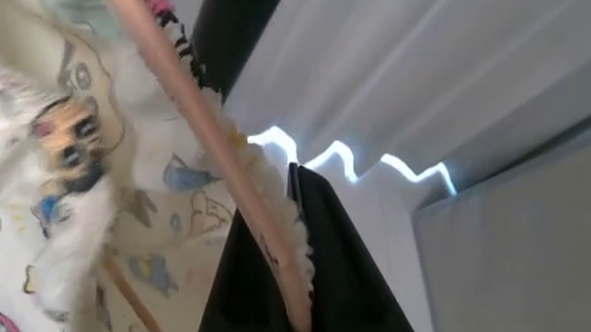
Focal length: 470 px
Question: If I'm looking through this camera, how far away is the spot at pixel 392,105 (m)? A rough figure will do. Leave out the unit.
Answer: 1.3

Question: camera to the spot at pixel 334,40 distance pls
Measure in m. A rough figure will do. Leave out the unit.
Answer: 1.1

Question: I need the actual distance from the spot at pixel 334,40 to the spot at pixel 457,328, not the on-screen one. Measure in m. A rough figure will do. Leave out the unit.
Answer: 0.8

Question: Range to the spot at pixel 558,66 (m)? A rough figure will do. Leave out the unit.
Answer: 1.2

Question: What distance separates the spot at pixel 538,69 from the spot at pixel 392,105 (m)? A rough figure will do. Leave out the unit.
Answer: 0.3

Question: Find which of the spot at pixel 538,69 and the spot at pixel 308,149 lies farther from the camera.
Answer: spot at pixel 308,149

